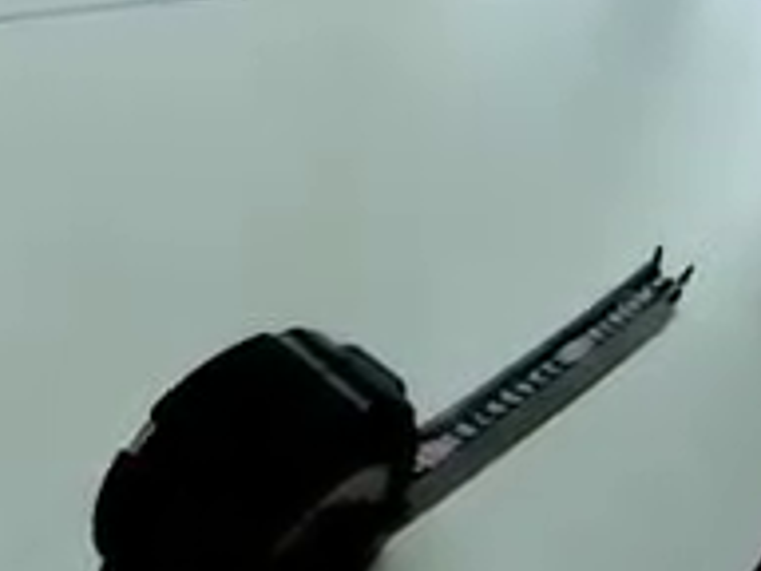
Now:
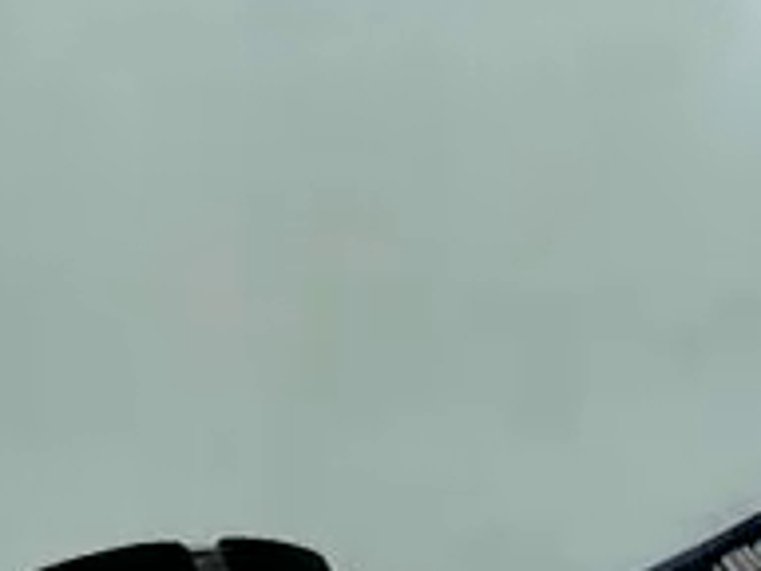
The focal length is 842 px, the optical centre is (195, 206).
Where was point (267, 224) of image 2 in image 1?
[146, 209]
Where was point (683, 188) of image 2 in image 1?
[447, 129]
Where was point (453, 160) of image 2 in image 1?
[265, 141]
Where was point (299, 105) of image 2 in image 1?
[133, 122]
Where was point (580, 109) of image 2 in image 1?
[349, 87]
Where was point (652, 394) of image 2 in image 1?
[468, 268]
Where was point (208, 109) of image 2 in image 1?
[64, 137]
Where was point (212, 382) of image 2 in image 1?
[155, 320]
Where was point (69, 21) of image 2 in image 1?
out of view
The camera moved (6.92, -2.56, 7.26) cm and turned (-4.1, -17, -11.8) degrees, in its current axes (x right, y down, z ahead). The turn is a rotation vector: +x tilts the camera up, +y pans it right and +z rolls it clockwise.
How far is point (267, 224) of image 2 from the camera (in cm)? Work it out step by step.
Match in image 1: (146, 209)
Lens distortion: small
With the camera's turn undone = (146, 209) rotated by (4.1, 17, 11.8) degrees = (405, 164)
Disparity in x = 405 - 267 = 138 px
Pixels from centre = 405 - 195 = 210 px
Depth = (focal length * move right - pixels from centre * move ahead) / disparity = (842 * 6.92 - 210 * 7.26) / 138 = (5826.64 - 1524.6) / 138 = 4302.04 / 138 = 31.2 cm
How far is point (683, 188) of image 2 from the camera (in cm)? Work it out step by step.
Match in image 1: (447, 129)
Lens distortion: too large to triangulate
Depth by eye ~ 37.7 cm
